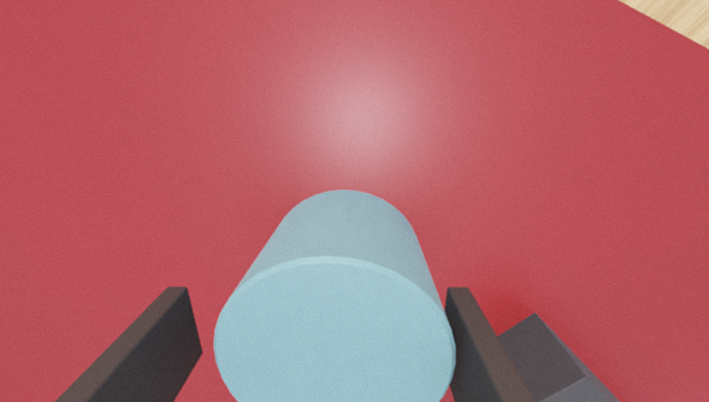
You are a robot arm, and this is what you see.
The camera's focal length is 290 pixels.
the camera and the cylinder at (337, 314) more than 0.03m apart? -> Yes
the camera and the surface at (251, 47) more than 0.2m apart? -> No
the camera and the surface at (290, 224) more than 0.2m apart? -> No
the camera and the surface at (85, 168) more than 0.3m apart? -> No
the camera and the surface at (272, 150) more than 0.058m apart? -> Yes
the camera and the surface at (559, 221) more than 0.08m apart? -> Yes
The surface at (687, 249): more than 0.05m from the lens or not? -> Yes
